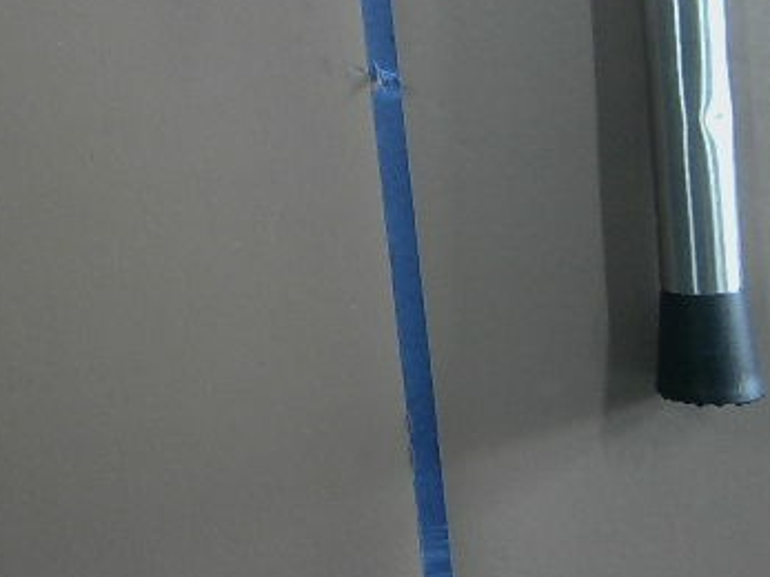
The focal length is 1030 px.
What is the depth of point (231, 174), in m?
0.350
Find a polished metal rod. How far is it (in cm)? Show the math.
Pixel: (706, 331)
Endpoints: (650, 73), (729, 69)
Size in pixels = √((729 - 650)² + (73 - 69)²) = 79 px
Physical size ≈ 2.4 cm
Depth = focal length × physical size / size in pixels = 1030 × 2.4 / 79 = 31.3 cm
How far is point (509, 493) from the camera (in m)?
0.355
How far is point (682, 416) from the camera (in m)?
0.350
